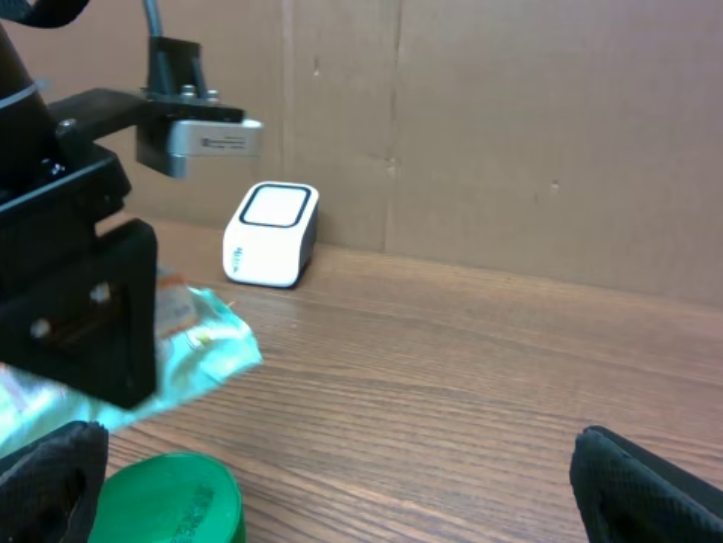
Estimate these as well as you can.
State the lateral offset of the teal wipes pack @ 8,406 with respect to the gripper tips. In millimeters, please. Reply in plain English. Laterally, the teal wipes pack @ 8,406 lies away from the gripper tips by 124 mm left.
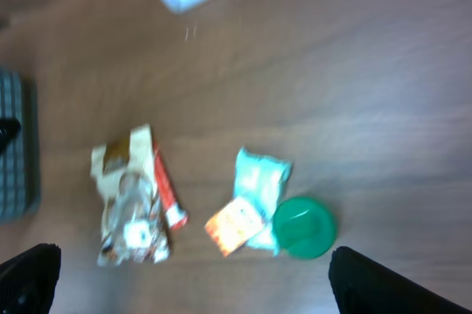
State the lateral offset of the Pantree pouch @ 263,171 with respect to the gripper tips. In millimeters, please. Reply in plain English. Laterally, the Pantree pouch @ 263,171 lies away from the gripper tips by 88 mm right.
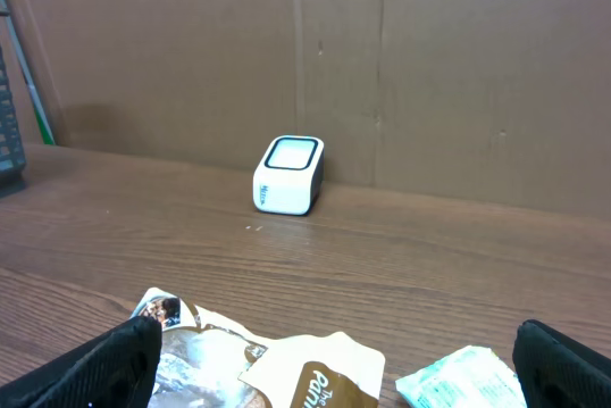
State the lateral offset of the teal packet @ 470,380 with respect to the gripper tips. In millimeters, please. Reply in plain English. Laterally, the teal packet @ 470,380 lies away from the gripper tips by 93 mm right.
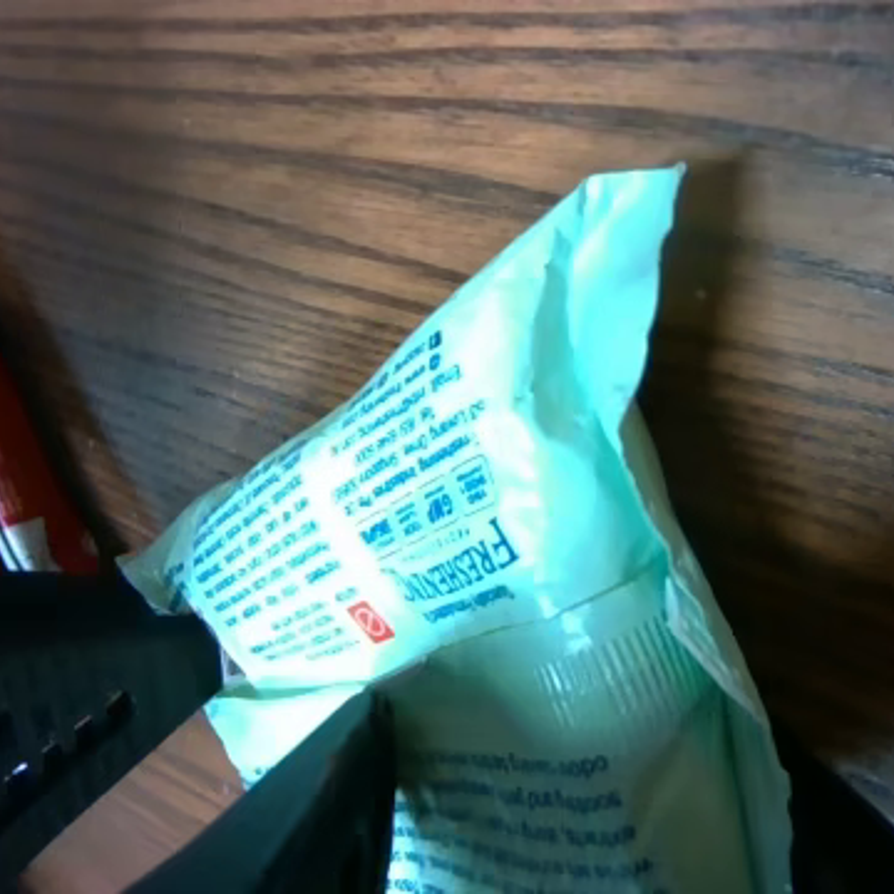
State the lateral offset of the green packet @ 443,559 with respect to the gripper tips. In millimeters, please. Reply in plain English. Laterally, the green packet @ 443,559 lies away from the gripper tips by 13 mm left.
